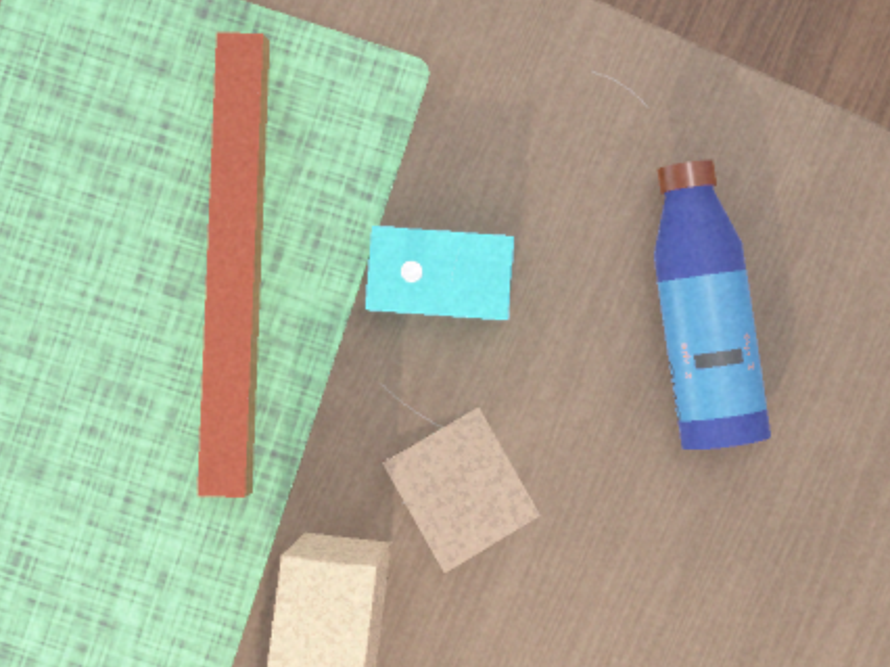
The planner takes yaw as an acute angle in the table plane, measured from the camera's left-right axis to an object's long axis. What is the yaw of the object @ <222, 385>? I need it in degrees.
roughly 88 deg
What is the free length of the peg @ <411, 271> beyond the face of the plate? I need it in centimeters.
roughly 1.0cm
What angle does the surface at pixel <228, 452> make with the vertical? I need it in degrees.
roughly 90 deg
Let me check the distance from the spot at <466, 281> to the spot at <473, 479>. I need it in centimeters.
roughly 11.2cm
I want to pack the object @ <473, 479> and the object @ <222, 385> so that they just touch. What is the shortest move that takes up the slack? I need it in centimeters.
roughly 7.0cm
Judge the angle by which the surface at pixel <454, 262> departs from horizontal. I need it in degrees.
roughly 0 deg
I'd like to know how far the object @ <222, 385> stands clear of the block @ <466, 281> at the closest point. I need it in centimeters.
roughly 6.1cm
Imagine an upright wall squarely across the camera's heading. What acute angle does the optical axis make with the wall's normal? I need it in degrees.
roughly 87 deg
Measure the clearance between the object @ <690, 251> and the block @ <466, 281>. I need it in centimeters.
roughly 7.4cm
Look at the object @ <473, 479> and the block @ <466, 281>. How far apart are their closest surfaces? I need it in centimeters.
roughly 4.8cm
